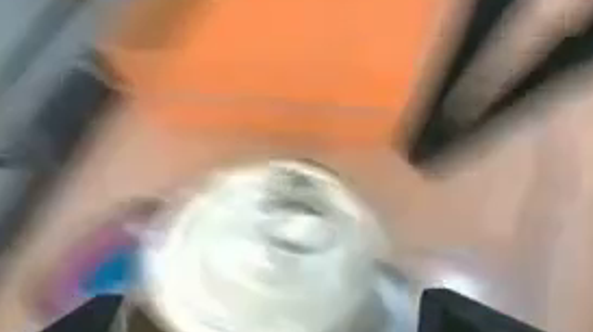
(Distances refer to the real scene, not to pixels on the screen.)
So how far is pixel 368,246 from pixel 240,326? Answer in a sentence.
The actual distance between pixel 368,246 and pixel 240,326 is close to 2.0 in.
Would you say pixel 263,42 or pixel 48,307 is farther from the camera? Answer in a sentence.
Of the pair pixel 263,42 and pixel 48,307, the one farther out is pixel 263,42.
Q: distance between pixel 366,298 and pixel 337,215? Answer in a sentence.
A string stretched from pixel 366,298 to pixel 337,215 would measure 1.4 in.
What is the distance between the camera and pixel 366,298? Tell me briefly.
Along the camera's viewing axis, pixel 366,298 is 8.8 in out.
From the camera's point of view, which is nearer: pixel 368,246 or pixel 220,111? Answer in a sentence.
Of pixel 368,246 and pixel 220,111, nearest the camera position is pixel 368,246.
